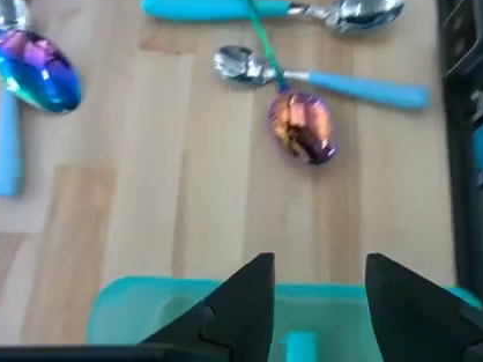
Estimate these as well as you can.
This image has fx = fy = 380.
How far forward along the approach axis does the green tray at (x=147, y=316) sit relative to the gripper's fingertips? About 9.9 cm.
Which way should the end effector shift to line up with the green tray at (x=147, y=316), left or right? Left.
